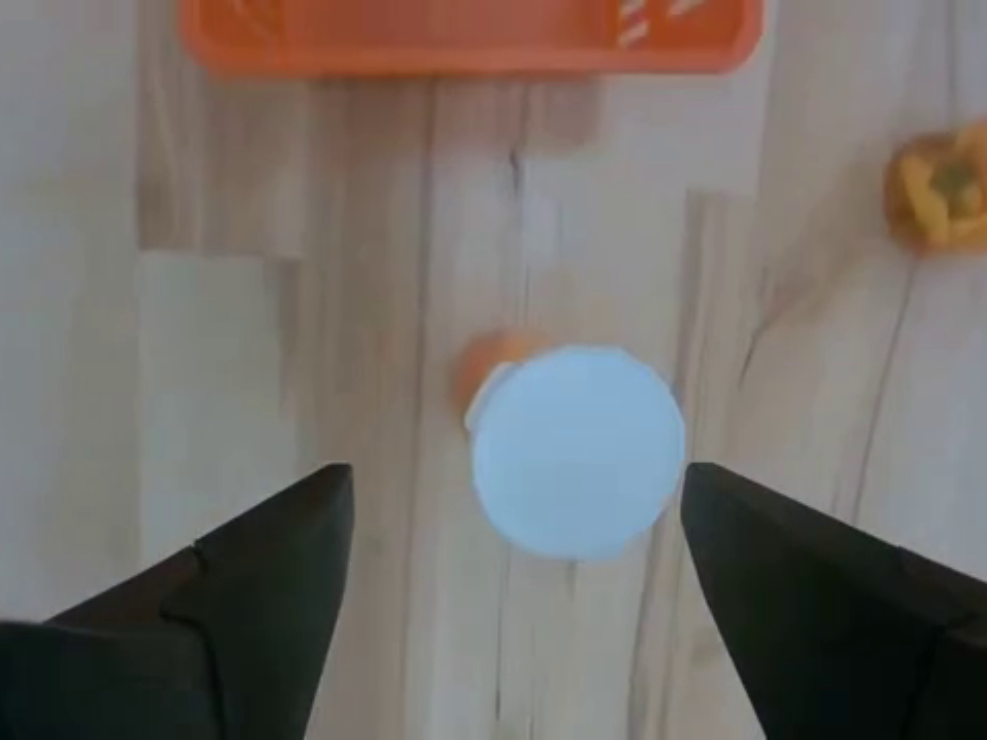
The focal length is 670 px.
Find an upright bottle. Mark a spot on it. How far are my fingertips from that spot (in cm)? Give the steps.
Where the fingertips would meet: pixel (520, 488), depth ≈ 10.9 cm
Upright bottle: pixel (574, 447), depth ≈ 13.3 cm
Ahead = object depth - fingertip depth = 13.3 - 10.9 = 2.4 cm
Right of the fingertips ≈ 1.3 cm
Down from the fingertips ≈ -0.4 cm
Total distance = √(ahead² + right² + down²) = √(2.4² + 1.3² + (-0.4)²) = 2.8 cm
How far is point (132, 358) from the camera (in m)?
0.184
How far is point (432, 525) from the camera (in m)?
0.203
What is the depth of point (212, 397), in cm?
18.8
